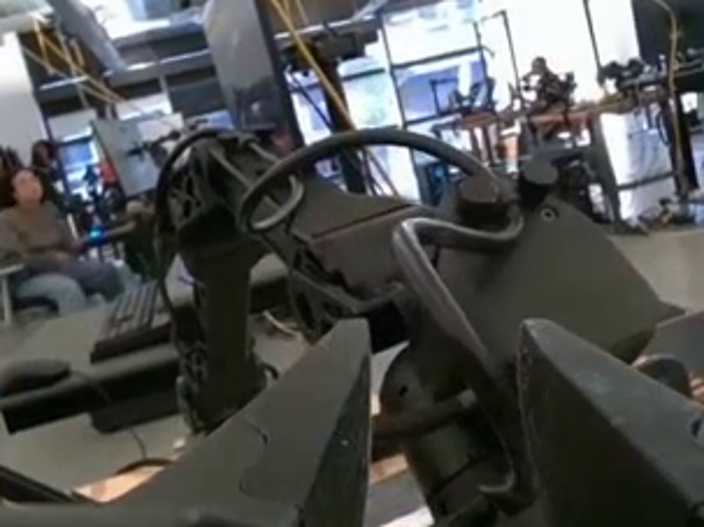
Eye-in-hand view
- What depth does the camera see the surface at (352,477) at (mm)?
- Roughly 85 mm
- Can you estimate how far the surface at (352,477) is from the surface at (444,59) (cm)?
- Roughly 542.0 cm
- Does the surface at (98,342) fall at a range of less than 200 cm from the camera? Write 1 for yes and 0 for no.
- 1
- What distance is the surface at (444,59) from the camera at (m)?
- Roughly 5.256 m
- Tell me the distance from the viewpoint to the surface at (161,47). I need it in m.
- Roughly 5.270 m
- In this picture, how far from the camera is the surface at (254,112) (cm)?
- Roughly 129.4 cm
